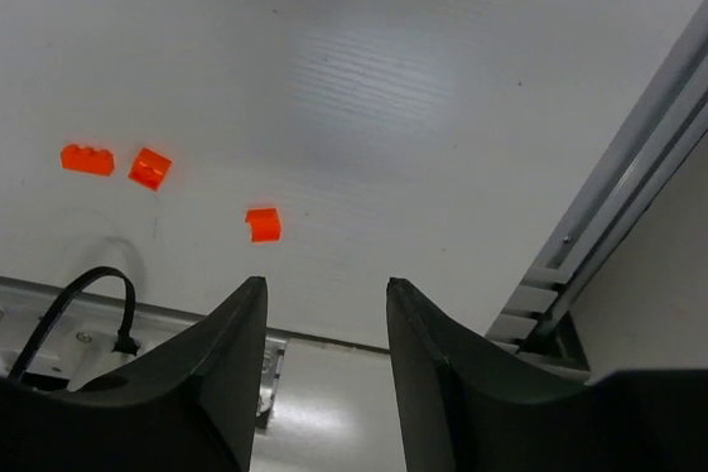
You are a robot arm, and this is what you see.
The small orange lego at pixel (150, 167) lands on which side, left or right, if the image is flipped side-to-side?

right

If someone at the camera is told to take the rightmost of the two, which do they pick, the tiny orange plastic brick at pixel (265, 221) or the small orange lego at pixel (150, 167)?

the tiny orange plastic brick

